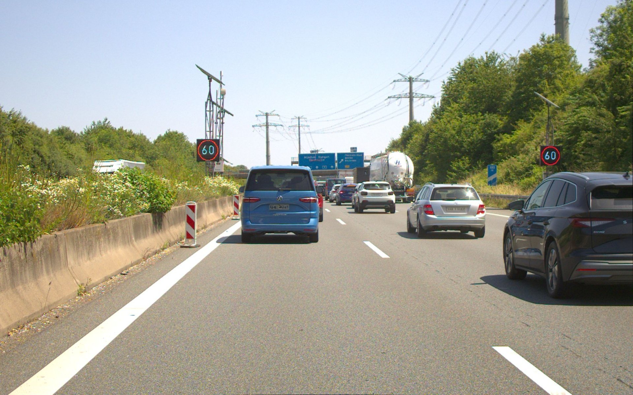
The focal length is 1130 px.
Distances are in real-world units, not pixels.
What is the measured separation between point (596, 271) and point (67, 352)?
640cm

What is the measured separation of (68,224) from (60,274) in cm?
93

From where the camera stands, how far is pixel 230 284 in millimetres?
16081

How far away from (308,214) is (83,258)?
39.2ft

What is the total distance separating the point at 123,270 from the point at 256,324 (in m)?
6.03

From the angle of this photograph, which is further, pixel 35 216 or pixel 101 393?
pixel 35 216

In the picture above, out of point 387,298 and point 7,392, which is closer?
point 7,392

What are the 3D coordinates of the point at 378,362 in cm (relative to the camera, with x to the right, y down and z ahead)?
(53, 140, 938)

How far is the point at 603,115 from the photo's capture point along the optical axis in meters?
60.1

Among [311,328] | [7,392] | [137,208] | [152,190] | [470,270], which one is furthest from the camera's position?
[152,190]

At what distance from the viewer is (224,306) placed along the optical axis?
44.0 ft

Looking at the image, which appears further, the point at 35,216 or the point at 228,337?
the point at 35,216

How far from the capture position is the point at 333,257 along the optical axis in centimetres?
2179

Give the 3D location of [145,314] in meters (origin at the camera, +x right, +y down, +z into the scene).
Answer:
(-1.88, 1.34, 12.56)

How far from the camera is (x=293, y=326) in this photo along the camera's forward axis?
11588 millimetres

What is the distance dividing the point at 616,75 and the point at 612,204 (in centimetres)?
6016

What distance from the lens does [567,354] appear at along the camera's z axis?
978cm

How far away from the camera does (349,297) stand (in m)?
14.5

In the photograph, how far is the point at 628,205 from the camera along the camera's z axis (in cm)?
1329

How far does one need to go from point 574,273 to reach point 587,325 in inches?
73.7

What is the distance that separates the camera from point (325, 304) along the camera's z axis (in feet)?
44.8

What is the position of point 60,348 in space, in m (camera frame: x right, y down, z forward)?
(-2.24, 1.36, 9.96)

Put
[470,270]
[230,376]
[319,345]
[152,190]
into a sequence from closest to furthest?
[230,376] < [319,345] < [470,270] < [152,190]
